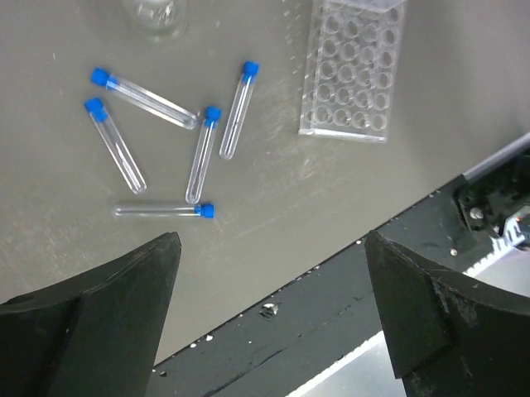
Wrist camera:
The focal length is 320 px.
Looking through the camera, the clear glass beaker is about 27cm away.
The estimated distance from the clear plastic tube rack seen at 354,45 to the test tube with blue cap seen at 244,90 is 11cm.
